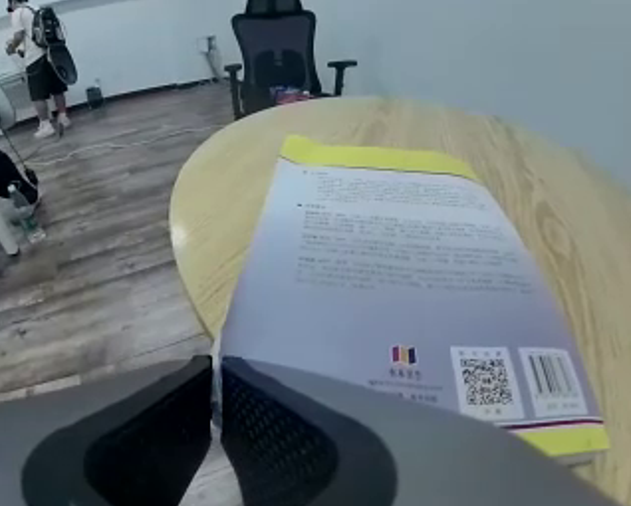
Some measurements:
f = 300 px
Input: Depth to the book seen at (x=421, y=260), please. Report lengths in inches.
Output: Approximately 7.2 in
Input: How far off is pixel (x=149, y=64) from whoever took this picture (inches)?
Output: Approximately 118.4 in
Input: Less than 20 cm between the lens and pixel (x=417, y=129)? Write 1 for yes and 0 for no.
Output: 0
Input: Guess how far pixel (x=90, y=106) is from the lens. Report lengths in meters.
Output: Approximately 2.789 m
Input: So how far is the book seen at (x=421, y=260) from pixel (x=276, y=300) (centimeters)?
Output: Approximately 8.9 cm
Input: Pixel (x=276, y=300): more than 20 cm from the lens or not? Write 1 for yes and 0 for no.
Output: 0
